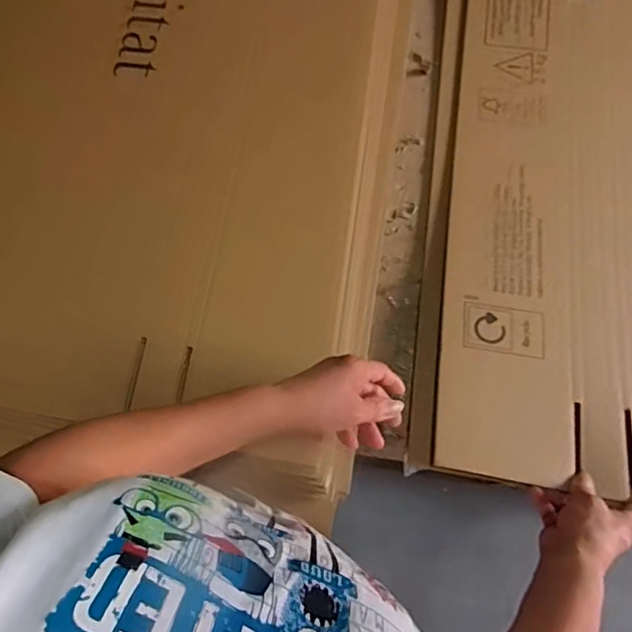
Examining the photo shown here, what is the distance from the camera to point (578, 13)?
36.50 inches

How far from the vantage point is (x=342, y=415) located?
1.535 ft

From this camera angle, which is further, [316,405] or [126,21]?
[126,21]

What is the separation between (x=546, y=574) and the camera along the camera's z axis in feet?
1.747

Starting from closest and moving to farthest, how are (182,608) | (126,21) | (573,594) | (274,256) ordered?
(182,608) → (573,594) → (274,256) → (126,21)

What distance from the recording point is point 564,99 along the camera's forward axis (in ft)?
2.841

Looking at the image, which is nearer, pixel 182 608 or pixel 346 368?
pixel 182 608

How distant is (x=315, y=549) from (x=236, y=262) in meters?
0.384

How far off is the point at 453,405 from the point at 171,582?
48.8 cm

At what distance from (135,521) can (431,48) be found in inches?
34.08

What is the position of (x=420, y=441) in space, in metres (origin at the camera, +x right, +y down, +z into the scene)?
(0.118, 0.153, 0.659)

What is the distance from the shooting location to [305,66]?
0.750m

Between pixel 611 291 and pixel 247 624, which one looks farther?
pixel 611 291

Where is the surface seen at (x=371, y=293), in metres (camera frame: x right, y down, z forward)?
(0.066, -0.028, 0.708)

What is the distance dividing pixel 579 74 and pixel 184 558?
36.22 inches

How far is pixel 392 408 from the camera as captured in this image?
0.518 metres

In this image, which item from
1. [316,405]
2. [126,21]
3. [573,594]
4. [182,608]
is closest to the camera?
[182,608]

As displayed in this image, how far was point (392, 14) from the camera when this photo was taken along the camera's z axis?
2.809 ft

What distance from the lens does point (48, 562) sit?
0.698 ft

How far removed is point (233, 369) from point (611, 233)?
564mm

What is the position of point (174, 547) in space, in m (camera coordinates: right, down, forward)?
(-0.072, 0.115, 0.251)

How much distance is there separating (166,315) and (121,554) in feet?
1.303

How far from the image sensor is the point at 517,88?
86.5 cm
